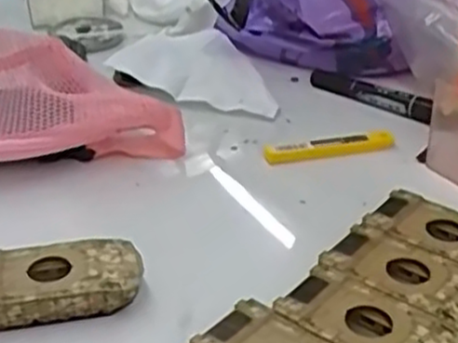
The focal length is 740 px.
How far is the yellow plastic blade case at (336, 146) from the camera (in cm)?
57.8
